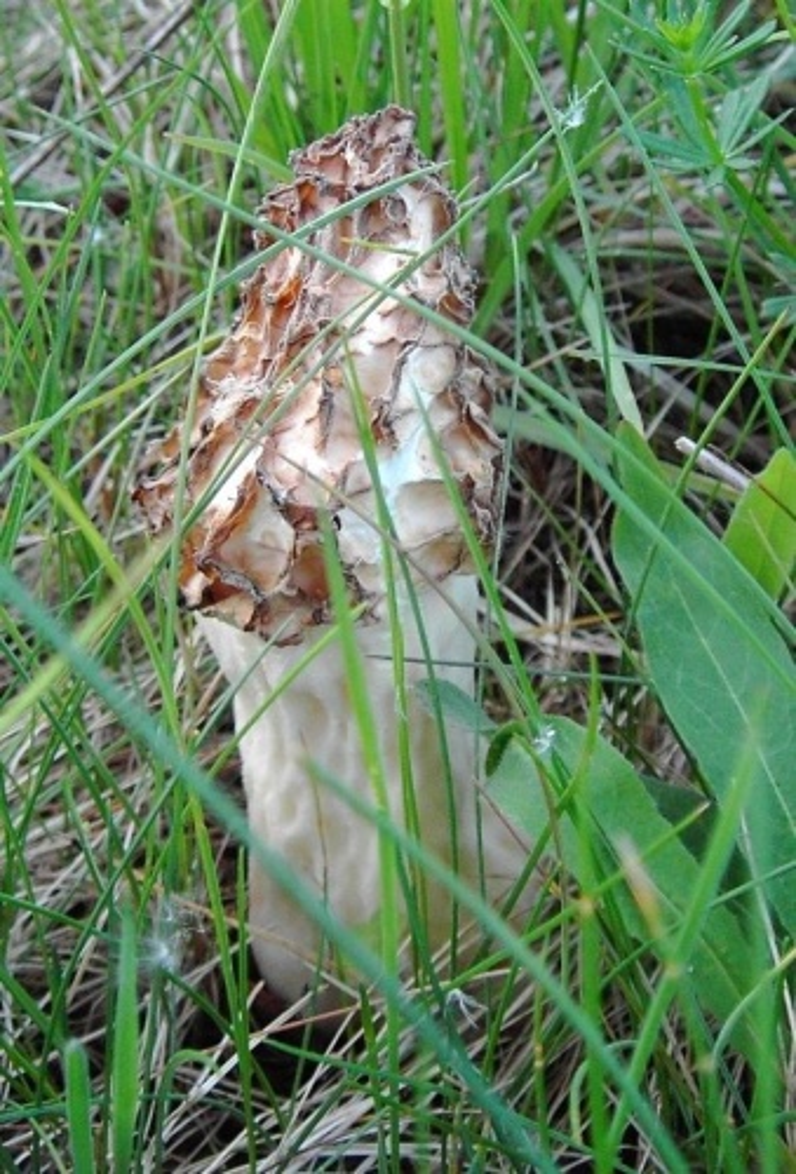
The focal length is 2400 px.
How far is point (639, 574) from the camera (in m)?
0.360
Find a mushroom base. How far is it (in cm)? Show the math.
Location: (339, 757)
Edges: (348, 1001), (362, 630)
Span in pixels = sqrt((362 - 348)^2 + (1001 - 630)^2) = 371 px
Actual span: about 6.1 cm
Depth = focal length * actual span / span in pixels = 2400 * 6.1 / 371 = 39.5 cm
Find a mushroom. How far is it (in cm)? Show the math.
Location: (332, 473)
Edges: (332, 1001), (346, 127)
Span in pixels = sqrt((346 - 332)^2 + (1001 - 127)^2) = 874 px
Actual span: about 13.4 cm
Depth = focal length * actual span / span in pixels = 2400 * 13.4 / 874 = 36.8 cm
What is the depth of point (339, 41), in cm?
45.9
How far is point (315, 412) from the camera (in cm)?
36.1
